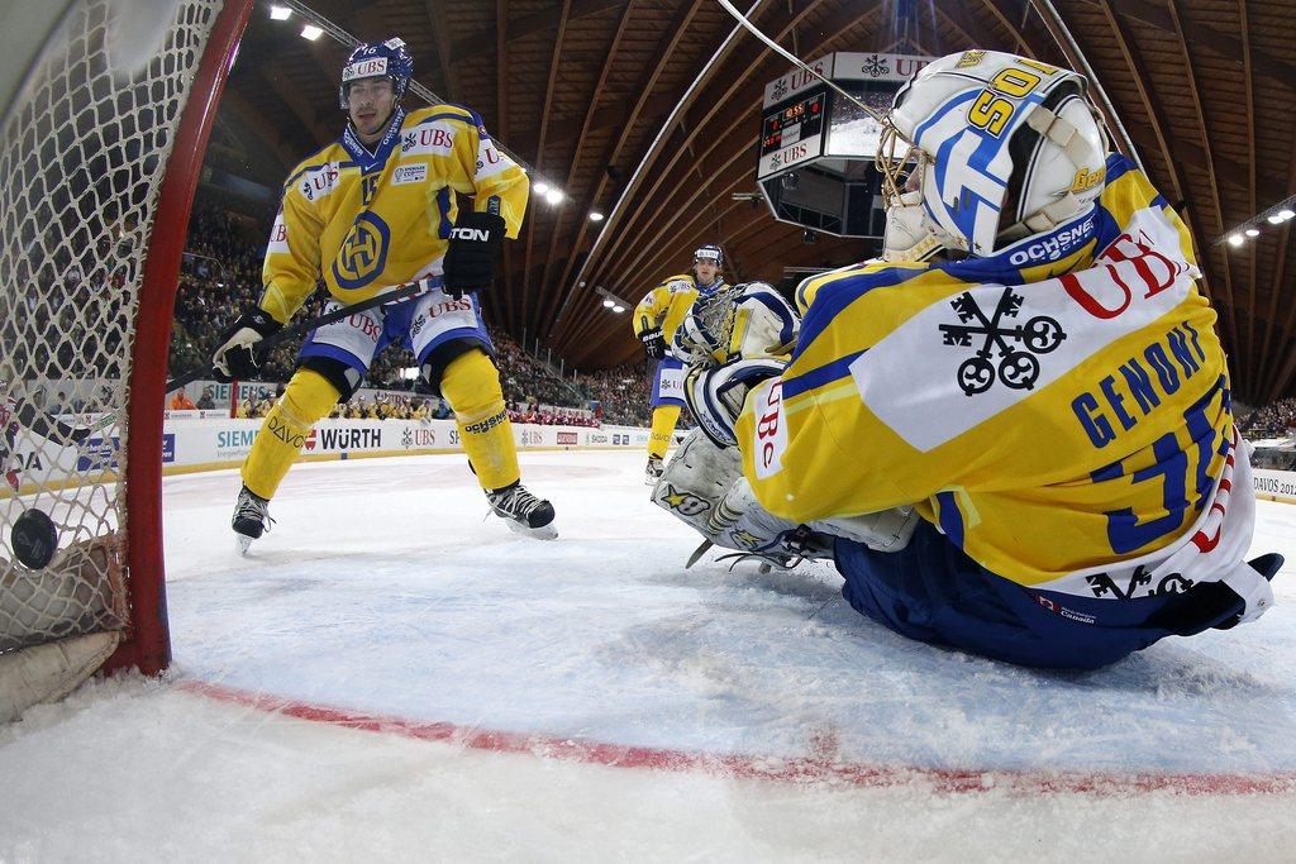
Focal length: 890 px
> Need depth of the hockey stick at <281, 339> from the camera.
Approx. 262.8 cm
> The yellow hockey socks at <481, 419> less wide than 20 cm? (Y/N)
Y
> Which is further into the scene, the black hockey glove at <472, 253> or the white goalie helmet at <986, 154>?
The black hockey glove
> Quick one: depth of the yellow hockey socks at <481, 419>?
Approx. 268.5 cm
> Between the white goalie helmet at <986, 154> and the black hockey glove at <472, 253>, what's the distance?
Approx. 160.4 cm
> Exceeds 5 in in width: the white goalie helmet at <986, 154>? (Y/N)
Y
